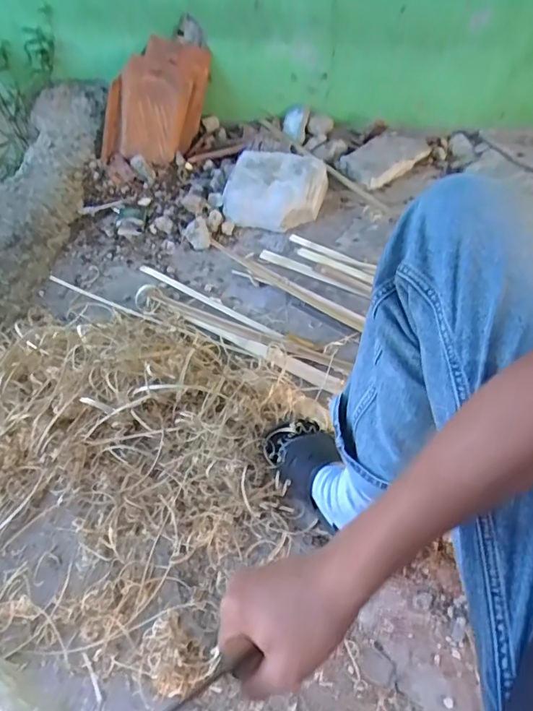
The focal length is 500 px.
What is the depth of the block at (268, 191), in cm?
130.4
